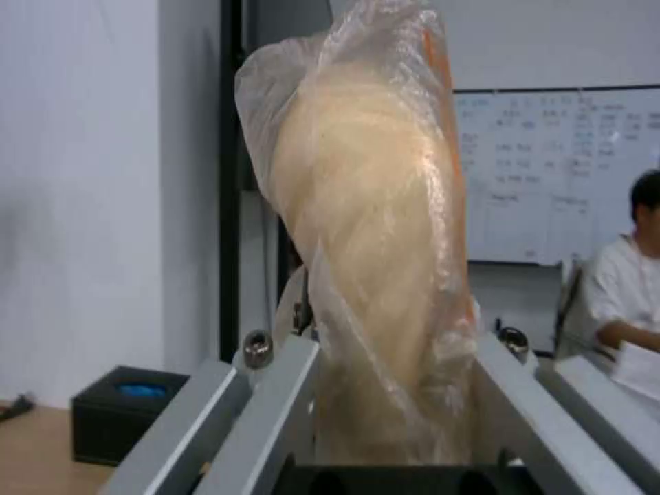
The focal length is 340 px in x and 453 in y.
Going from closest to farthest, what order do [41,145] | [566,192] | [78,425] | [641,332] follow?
1. [78,425]
2. [41,145]
3. [641,332]
4. [566,192]

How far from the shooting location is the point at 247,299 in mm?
1187

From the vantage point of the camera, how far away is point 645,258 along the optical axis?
1.661 metres

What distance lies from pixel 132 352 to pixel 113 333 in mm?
53

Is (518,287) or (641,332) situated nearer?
(641,332)

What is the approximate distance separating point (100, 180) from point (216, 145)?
0.904ft

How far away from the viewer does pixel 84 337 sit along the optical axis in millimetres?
746

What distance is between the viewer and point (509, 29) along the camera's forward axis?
259.1 cm

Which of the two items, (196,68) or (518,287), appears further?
(518,287)

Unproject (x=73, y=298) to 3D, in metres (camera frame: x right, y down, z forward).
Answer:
(-0.573, 0.083, 0.741)

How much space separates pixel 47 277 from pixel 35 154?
0.671ft

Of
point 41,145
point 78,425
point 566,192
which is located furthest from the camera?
point 566,192

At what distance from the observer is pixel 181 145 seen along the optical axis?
754mm

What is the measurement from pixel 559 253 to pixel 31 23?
308.4 cm

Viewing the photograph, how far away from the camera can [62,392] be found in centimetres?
76.4

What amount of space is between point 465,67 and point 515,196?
86.7 centimetres

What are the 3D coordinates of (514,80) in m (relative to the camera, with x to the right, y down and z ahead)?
(1.471, -1.007, 2.628)

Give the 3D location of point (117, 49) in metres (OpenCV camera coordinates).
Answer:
(-0.432, -0.305, 0.675)

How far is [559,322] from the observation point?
75.70 inches

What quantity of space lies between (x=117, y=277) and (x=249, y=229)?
0.493 meters

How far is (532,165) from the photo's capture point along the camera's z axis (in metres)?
2.551

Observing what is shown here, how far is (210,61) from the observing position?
83.6cm

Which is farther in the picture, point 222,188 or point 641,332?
point 641,332
